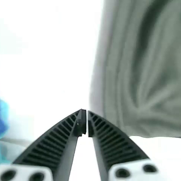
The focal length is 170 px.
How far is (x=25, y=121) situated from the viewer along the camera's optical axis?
18.5 centimetres

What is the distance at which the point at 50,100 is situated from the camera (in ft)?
0.577

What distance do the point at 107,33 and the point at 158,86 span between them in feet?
0.239

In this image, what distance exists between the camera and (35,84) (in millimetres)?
170

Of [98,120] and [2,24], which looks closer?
[98,120]

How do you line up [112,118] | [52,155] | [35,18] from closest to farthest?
[52,155], [35,18], [112,118]

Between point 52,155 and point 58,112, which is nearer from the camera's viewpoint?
point 52,155

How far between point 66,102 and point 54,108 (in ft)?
0.050

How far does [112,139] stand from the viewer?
0.096 m

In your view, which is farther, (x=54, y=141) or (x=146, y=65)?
(x=146, y=65)

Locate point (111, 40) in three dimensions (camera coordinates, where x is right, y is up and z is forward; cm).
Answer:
(1.9, 4.6, 15.4)

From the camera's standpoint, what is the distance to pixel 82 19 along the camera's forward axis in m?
0.148

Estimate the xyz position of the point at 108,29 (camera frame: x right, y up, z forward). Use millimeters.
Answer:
(16, 54, 151)

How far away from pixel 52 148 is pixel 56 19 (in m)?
0.109

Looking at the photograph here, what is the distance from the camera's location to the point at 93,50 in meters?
0.157

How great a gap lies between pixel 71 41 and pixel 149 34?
69 mm

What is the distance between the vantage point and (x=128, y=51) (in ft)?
0.515

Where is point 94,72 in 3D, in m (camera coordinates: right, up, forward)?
(0.003, 0.018, 0.165)

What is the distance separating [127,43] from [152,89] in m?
0.053

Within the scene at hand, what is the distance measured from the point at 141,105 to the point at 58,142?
109 mm

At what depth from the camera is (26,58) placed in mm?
161

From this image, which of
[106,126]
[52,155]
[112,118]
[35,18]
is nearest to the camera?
[52,155]

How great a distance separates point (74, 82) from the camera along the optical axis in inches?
6.63
